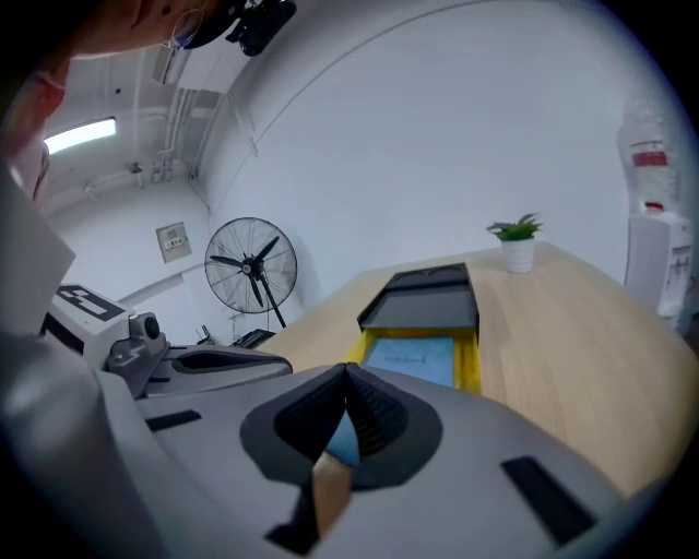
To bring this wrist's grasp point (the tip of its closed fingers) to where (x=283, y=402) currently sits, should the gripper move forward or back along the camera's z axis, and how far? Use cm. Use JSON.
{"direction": "back", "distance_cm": 4.7}

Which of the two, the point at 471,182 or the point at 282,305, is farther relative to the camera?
the point at 282,305

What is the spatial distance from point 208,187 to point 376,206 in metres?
2.63

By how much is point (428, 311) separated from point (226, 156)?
7.799 feet

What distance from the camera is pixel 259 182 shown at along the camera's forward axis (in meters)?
1.22

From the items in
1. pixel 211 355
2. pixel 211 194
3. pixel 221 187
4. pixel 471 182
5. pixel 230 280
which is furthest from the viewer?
pixel 211 194

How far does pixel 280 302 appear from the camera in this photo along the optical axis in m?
1.29

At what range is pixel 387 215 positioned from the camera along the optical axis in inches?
32.51

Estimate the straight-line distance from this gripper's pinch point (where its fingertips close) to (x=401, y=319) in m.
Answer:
0.20

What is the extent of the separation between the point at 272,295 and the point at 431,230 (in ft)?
3.97

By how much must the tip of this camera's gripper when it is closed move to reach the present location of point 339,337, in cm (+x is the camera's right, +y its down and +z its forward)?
(-1.6, 8.8, 29.1)

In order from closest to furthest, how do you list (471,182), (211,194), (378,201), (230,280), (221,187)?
(471,182)
(378,201)
(230,280)
(221,187)
(211,194)

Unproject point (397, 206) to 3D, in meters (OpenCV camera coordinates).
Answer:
(0.247, -0.381, 0.782)

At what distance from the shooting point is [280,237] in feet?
3.75

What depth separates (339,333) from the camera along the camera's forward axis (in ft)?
1.37

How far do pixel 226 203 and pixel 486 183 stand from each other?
2.42 m

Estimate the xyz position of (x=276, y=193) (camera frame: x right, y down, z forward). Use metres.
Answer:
(-0.570, -0.699, 1.163)

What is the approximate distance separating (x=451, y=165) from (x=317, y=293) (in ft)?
3.98

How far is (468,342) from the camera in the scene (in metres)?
0.22

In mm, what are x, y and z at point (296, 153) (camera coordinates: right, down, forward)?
(-358, -884, 941)

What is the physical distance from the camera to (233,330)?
223.5 centimetres

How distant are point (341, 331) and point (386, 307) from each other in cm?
15.0

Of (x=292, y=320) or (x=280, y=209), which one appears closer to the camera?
(x=280, y=209)

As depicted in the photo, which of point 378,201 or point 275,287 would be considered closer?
point 378,201

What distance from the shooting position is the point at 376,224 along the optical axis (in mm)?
876

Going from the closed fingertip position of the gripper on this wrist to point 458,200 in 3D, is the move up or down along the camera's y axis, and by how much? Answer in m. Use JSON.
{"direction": "up", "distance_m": 0.420}

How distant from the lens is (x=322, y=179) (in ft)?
3.05
